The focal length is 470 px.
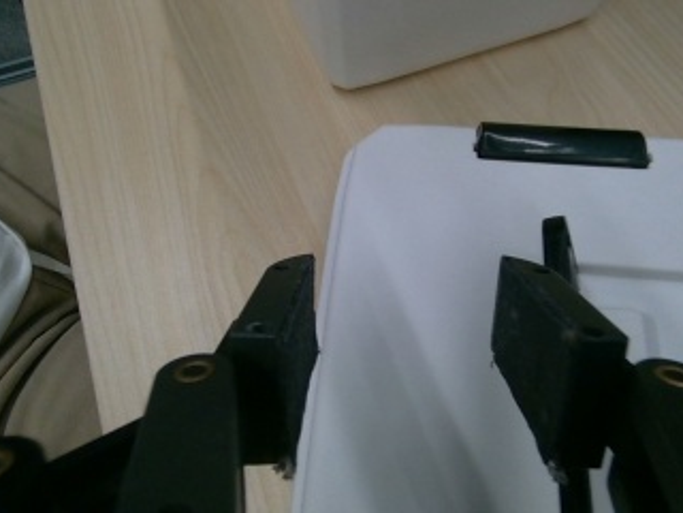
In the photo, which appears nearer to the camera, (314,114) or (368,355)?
(368,355)

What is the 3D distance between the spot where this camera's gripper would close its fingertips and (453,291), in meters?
0.06

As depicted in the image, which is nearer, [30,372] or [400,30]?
[400,30]

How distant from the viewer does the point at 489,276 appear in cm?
17.1

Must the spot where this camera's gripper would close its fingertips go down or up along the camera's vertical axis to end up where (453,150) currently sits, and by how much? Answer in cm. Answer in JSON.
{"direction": "up", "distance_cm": 5.1}

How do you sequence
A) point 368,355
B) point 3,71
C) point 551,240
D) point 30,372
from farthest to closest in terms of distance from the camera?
point 3,71 → point 30,372 → point 368,355 → point 551,240

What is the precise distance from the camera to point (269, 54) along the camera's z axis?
0.26m

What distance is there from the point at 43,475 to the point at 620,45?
301 millimetres

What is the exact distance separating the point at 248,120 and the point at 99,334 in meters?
0.12

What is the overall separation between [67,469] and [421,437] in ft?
0.37

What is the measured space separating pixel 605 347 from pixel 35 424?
0.30 meters

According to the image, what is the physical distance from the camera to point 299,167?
22.9 centimetres

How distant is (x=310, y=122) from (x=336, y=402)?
14.5 centimetres

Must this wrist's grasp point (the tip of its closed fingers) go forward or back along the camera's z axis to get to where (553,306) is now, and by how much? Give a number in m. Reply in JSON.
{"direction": "back", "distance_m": 0.035}

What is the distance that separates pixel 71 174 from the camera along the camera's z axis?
238 millimetres

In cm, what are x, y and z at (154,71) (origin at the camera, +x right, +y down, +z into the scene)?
(-10.4, -10.3, 26.2)

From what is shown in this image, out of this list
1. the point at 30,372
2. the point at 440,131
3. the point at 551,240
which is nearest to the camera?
the point at 551,240

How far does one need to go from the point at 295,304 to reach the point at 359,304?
8.6 cm

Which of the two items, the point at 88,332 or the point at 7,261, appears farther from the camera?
the point at 7,261

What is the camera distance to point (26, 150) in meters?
0.34

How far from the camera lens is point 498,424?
0.15 metres

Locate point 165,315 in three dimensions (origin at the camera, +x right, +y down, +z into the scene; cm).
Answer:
(-7.6, 2.5, 20.4)

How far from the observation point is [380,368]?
0.528ft

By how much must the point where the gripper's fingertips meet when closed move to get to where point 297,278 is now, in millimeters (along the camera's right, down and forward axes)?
(-22, -2, -18)

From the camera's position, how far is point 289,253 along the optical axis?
8.28 inches

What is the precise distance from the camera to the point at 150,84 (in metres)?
0.26

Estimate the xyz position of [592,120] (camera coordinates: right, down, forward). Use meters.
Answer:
(0.126, -0.068, 0.227)
